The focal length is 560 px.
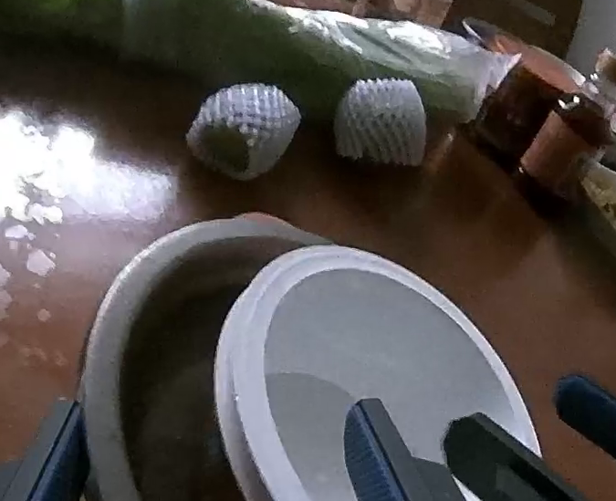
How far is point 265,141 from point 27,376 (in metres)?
0.182

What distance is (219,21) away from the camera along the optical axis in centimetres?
35.1

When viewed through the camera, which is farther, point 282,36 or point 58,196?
point 282,36

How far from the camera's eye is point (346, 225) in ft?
1.128

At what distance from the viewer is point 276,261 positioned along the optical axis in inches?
5.88

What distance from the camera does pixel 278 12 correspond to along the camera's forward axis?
35.7 centimetres

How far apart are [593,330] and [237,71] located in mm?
319

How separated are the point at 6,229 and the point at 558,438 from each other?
1.032 ft

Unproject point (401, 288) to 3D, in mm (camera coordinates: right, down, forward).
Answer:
(30, 12, 177)

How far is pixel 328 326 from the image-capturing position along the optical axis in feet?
0.548

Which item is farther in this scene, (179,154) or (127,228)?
(179,154)

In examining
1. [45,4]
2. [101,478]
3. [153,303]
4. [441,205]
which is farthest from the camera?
[441,205]

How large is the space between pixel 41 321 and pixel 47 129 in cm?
14.4

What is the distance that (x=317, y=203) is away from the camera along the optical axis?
0.349 m

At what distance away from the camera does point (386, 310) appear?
17.7 centimetres

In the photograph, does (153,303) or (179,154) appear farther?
(179,154)

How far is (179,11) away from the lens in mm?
345

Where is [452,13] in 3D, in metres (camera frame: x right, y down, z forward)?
(0.363, -0.568, 1.243)

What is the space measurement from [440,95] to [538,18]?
112.4cm

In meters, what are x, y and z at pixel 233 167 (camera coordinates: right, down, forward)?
(-0.043, -0.048, 0.319)

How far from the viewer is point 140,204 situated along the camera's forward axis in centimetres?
28.9

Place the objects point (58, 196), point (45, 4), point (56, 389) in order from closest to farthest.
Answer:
point (56, 389) < point (58, 196) < point (45, 4)

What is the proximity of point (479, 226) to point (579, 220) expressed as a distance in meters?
0.164
